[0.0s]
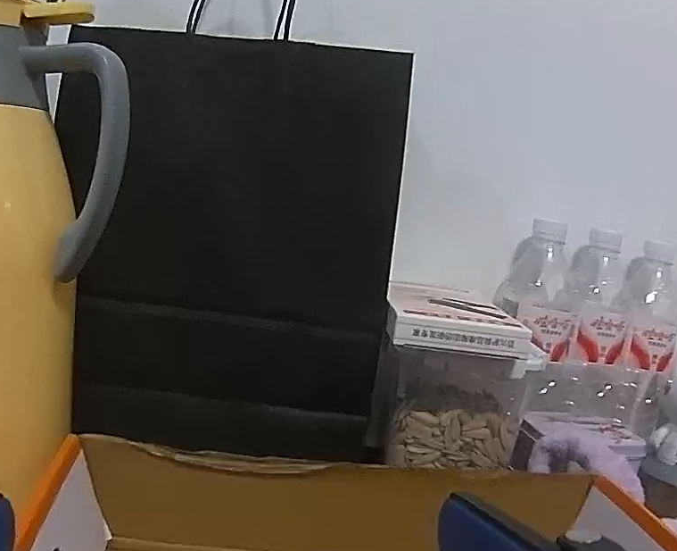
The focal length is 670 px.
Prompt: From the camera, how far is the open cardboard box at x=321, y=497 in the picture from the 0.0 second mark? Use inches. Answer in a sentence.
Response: The open cardboard box at x=321, y=497 in the picture from the 0.0 second mark sits about 14.4 in away.

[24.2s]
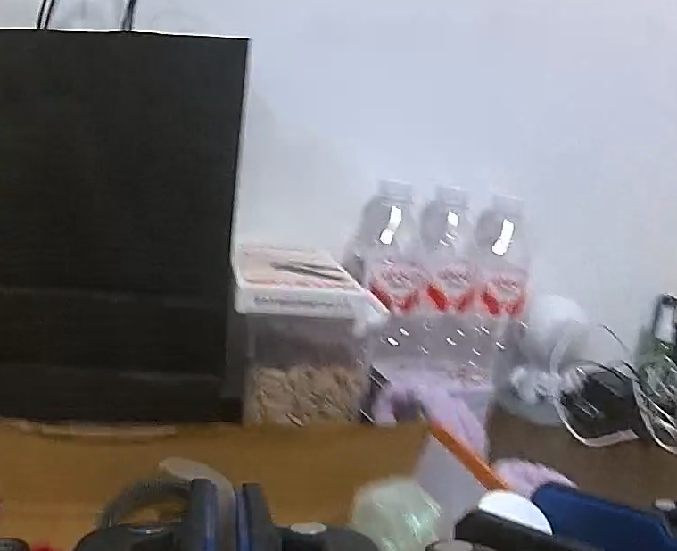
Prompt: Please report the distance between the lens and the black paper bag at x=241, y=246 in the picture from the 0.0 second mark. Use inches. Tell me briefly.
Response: 18.2 in or so.

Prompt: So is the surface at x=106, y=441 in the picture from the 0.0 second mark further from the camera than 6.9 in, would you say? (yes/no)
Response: Yes.

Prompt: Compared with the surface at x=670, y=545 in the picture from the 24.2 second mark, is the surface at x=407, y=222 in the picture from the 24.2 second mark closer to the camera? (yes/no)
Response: No.

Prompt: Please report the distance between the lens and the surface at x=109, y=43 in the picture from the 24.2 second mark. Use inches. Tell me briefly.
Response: 17.9 in from the camera.

